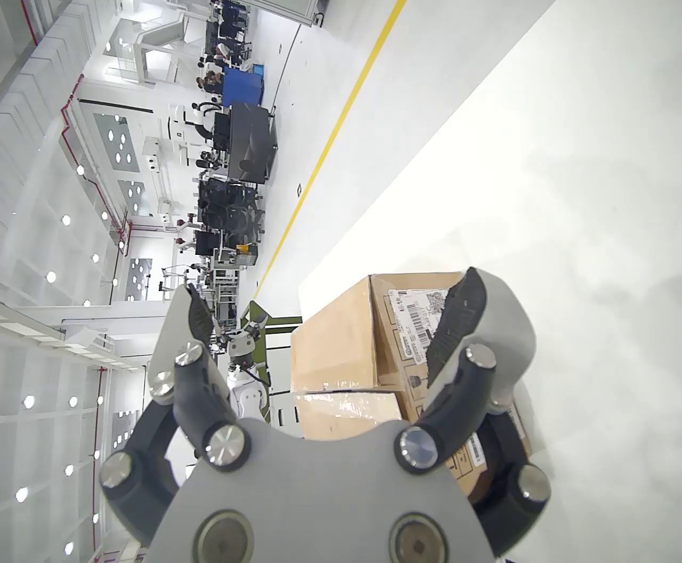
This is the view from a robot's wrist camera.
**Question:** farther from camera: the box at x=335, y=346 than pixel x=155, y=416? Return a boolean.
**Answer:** True

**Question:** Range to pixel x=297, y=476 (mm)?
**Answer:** Somewhere near 51 millimetres.

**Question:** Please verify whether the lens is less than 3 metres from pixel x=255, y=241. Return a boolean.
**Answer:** False

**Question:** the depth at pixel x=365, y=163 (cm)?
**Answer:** Somewhere near 173.2 centimetres.

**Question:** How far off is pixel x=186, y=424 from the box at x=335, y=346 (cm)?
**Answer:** They're about 32.1 centimetres apart.

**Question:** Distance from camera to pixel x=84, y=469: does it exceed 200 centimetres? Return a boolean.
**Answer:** True

